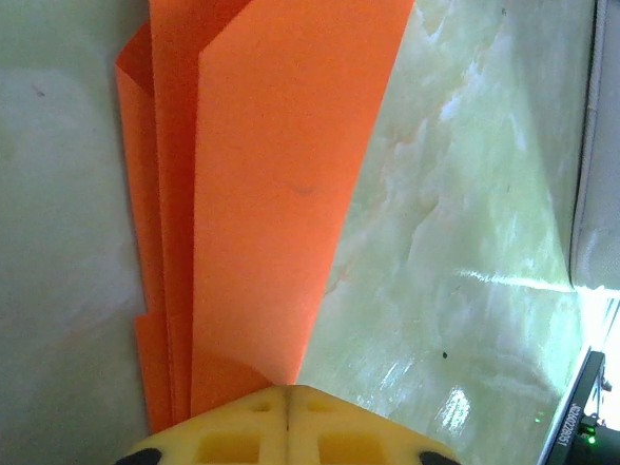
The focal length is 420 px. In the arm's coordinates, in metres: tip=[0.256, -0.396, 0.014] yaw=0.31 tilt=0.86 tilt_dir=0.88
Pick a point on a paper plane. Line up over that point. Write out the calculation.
Paper plane: pixel (272, 190)
Spot straight below the gripper: (287, 382)
Offset right in the image ≈ -0.008 m
Offset up in the image ≈ 0.043 m
Image right, in the arm's axes = (cos(yaw), sin(yaw)) = (cos(0.31), sin(0.31)) = (0.952, 0.305)
Image up, in the arm's axes = (-sin(yaw), cos(yaw)) = (-0.305, 0.952)
Move = offset right · image right + offset up · image up = -0.008 · (0.952, 0.305) + 0.043 · (-0.305, 0.952) = (-0.021, 0.038) m
New position = tip + move = (0.256, -0.396) + (-0.021, 0.038) = (0.235, -0.358) m
Length of the move = √((-0.021)² + 0.038²) = 0.043 m
Lined up already (within 0.02 m)? 0.043 ≥ 0.02, so no
